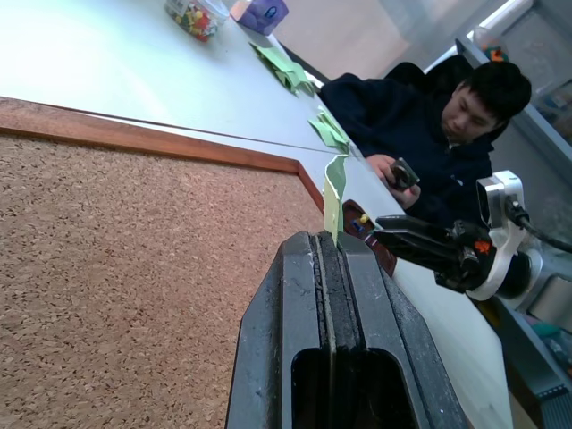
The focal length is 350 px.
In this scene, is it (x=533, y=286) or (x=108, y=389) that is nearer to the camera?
(x=108, y=389)

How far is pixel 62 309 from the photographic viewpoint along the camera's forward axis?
11.6cm

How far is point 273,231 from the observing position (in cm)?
24.4

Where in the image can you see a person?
(429, 133)

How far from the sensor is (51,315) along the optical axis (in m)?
0.112

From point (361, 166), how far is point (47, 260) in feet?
2.094

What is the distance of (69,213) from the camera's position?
138 millimetres

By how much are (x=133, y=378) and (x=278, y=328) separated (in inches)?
3.32

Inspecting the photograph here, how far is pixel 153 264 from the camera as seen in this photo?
0.154 meters

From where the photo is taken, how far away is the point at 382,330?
2.43 inches

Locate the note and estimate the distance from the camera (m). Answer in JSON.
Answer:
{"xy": [334, 191], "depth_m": 0.096}

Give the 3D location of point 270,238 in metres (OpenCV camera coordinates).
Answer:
(-0.011, 0.013, 0.236)

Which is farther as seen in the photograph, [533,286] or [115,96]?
[533,286]

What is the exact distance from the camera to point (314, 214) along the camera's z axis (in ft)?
1.030

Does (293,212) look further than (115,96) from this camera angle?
Yes

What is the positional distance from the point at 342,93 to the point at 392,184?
11.41 inches

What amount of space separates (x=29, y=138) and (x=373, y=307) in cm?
15.5

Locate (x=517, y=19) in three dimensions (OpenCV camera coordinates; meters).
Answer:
(0.873, -0.762, 1.316)

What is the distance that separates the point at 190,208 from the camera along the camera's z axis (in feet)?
0.638
